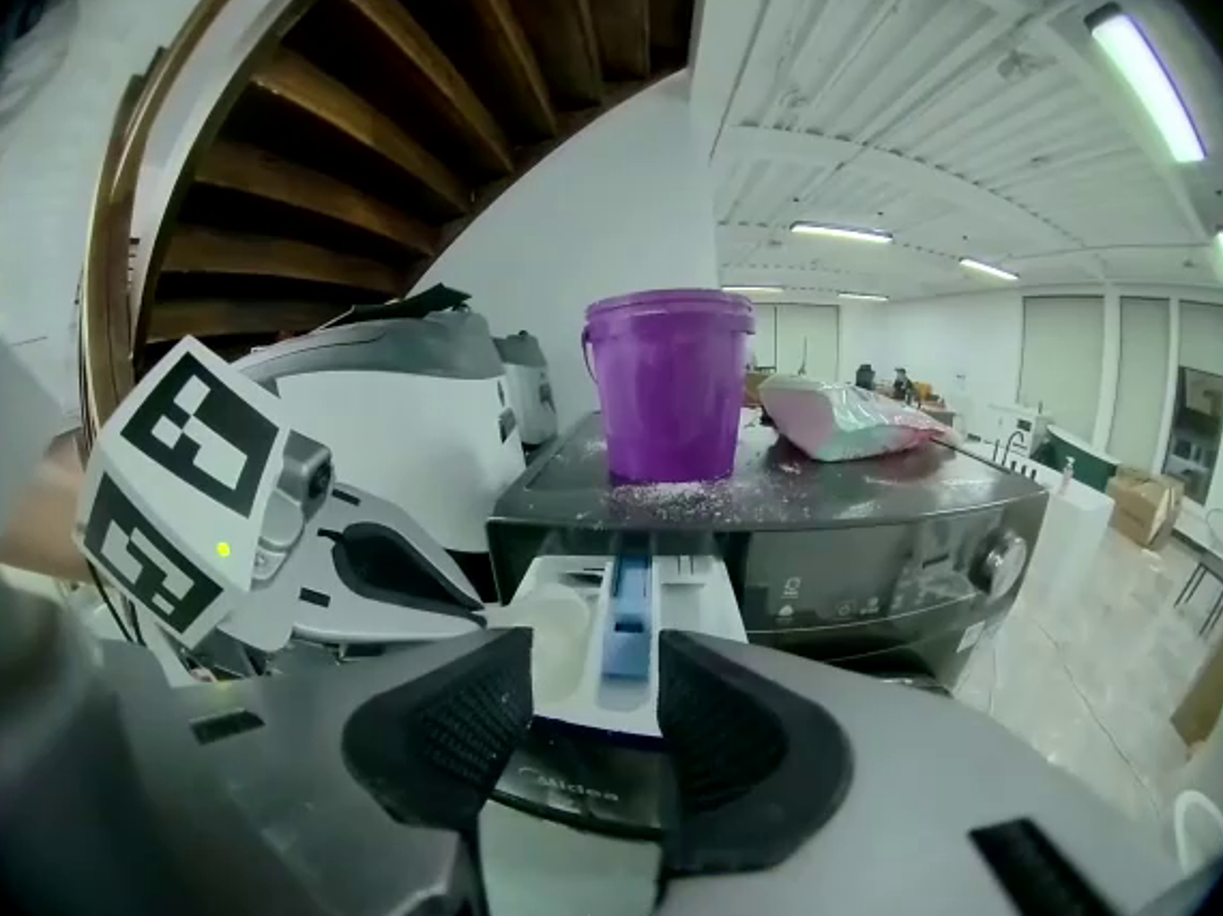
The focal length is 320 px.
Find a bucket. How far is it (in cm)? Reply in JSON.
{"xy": [666, 365], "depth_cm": 25.5}
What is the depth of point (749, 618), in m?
0.231
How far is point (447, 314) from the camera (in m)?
0.517
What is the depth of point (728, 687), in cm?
6.2
